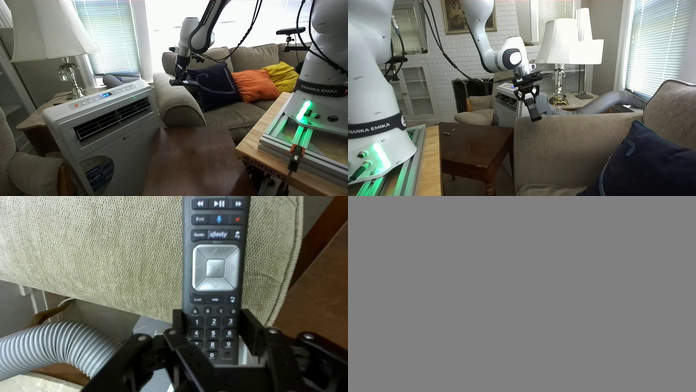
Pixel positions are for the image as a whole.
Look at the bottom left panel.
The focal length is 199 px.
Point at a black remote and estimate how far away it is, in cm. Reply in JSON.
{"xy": [214, 269], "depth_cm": 15.2}
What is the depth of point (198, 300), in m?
0.158
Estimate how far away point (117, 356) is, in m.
0.101
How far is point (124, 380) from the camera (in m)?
0.088
